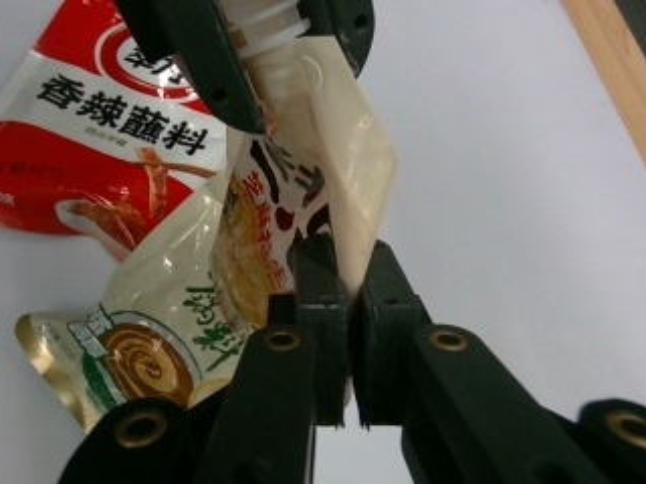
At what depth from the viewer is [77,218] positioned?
24.4cm

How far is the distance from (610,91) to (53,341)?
477 mm

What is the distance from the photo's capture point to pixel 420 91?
33.9 cm

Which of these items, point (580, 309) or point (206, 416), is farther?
point (580, 309)

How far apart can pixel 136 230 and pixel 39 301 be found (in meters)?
0.068

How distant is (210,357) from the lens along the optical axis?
235mm

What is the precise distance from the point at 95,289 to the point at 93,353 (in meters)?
0.046

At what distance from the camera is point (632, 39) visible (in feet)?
1.427

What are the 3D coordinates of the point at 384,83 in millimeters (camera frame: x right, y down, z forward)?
(46, -120, 335)

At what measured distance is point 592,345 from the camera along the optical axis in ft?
0.994

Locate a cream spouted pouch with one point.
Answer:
(317, 152)

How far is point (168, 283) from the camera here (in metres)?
0.233

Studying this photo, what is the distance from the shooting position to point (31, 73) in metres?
0.276

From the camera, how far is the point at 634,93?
16.21 inches

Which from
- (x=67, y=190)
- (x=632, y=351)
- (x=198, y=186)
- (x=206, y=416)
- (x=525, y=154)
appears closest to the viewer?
(x=206, y=416)

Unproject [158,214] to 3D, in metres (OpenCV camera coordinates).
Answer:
(-0.095, -0.016, 0.248)

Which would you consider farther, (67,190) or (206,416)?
(67,190)

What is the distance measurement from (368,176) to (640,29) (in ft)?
5.393
